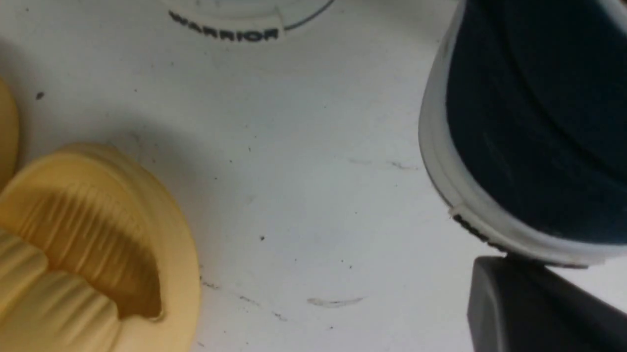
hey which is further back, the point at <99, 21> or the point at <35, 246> point at <99, 21>
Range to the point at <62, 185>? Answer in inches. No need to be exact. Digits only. 8
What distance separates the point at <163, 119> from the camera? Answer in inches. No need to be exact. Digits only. 9
